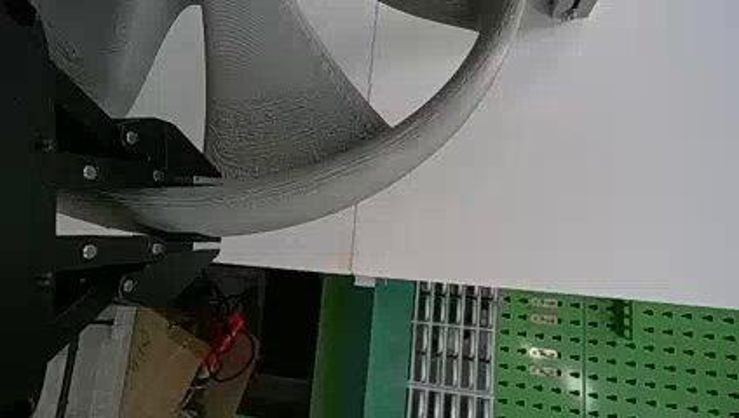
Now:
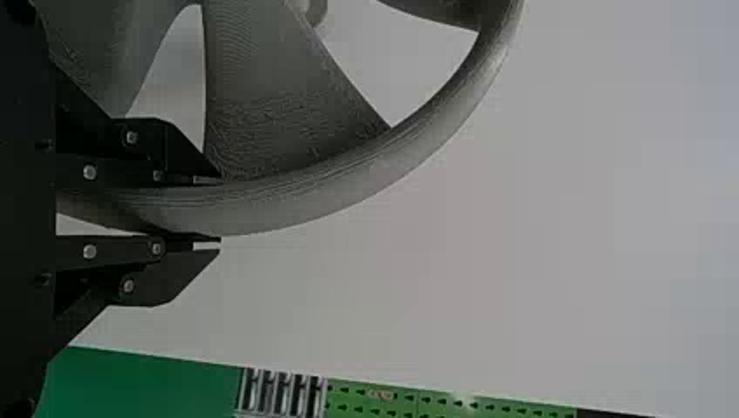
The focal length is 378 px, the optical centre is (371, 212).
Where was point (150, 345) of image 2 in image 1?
[478, 277]
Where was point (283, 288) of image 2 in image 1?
[597, 218]
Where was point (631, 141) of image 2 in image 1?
out of view
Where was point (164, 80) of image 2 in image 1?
[444, 42]
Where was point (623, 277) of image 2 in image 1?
out of view
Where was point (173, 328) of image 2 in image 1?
[496, 261]
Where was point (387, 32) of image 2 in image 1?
out of view
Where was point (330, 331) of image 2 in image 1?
[654, 257]
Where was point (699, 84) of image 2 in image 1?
out of view
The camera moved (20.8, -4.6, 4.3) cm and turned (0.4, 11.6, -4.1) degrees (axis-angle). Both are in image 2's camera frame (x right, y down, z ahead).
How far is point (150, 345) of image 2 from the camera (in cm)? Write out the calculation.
Match in image 1: (478, 277)
Lens distortion: small
With the camera's turn undone = (478, 277) rotated by (-0.4, -11.6, 4.1) degrees = (394, 282)
Parallax in x = 394 - 150 = 244 px
Pixels from centre = 394 - 371 = 23 px
Depth = (focal length * move right - pixels from centre * move ahead) / parallax = (378 * 20.8 - 23 * 4.3) / 244 = (7862.4 - 98.9) / 244 = 7763.5 / 244 = 31.8 cm
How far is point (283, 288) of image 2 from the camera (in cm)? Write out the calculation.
Match in image 1: (597, 218)
Lens distortion: small
With the camera's turn undone = (597, 218) rotated by (-0.4, -11.6, 4.1) degrees = (502, 232)
Parallax in x = 502 - 283 = 219 px
Pixels from centre = 502 - 371 = 131 px
Depth = (focal length * move right - pixels from centre * move ahead) / parallax = (378 * 20.8 - 131 * 4.3) / 219 = (7862.4 - 563.3) / 219 = 7299.1 / 219 = 33.3 cm
